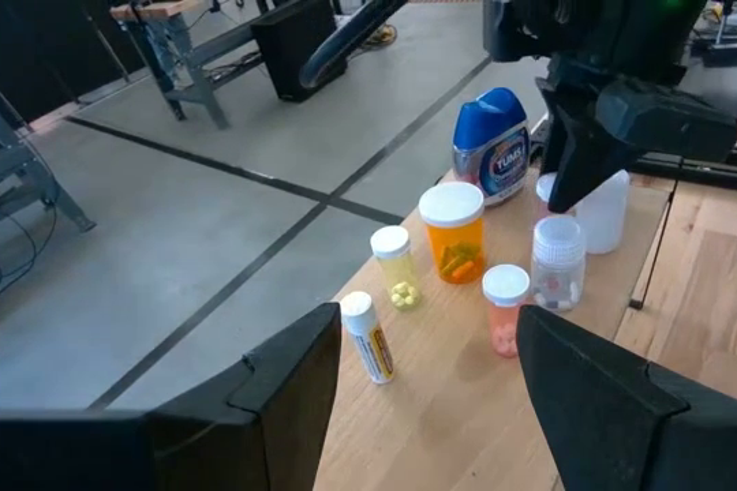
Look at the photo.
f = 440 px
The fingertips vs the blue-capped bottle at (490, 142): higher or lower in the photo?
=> Lower
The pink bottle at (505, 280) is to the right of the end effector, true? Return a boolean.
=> True
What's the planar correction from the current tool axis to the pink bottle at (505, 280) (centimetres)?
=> 5.2 to the right, 4.9 down
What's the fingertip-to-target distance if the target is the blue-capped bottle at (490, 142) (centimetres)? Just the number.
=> 27.5
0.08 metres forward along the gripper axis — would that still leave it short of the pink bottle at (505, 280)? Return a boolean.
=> True
